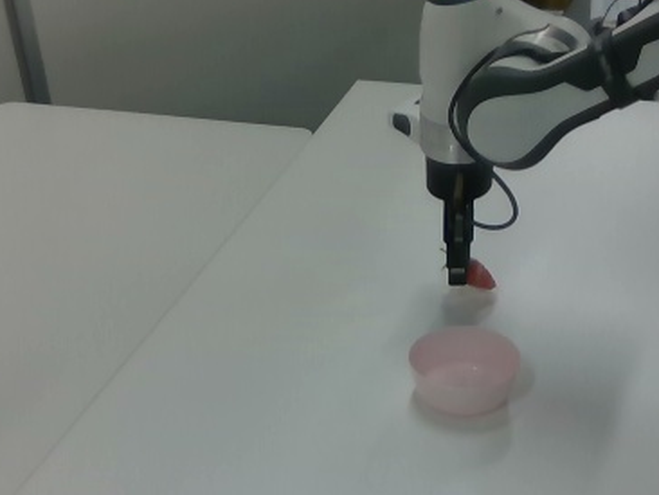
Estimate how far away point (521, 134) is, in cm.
101.1
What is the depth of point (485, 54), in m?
1.090
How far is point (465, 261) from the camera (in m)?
1.249
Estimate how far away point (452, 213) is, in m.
1.224
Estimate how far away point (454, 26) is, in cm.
107.0
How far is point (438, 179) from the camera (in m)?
1.205
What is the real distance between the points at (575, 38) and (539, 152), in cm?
13.0
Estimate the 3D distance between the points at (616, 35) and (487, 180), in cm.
28.1
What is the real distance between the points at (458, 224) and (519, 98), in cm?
24.4
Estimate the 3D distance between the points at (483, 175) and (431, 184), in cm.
5.9
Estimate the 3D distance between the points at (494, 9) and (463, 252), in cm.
27.4
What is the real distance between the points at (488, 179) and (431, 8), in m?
0.210
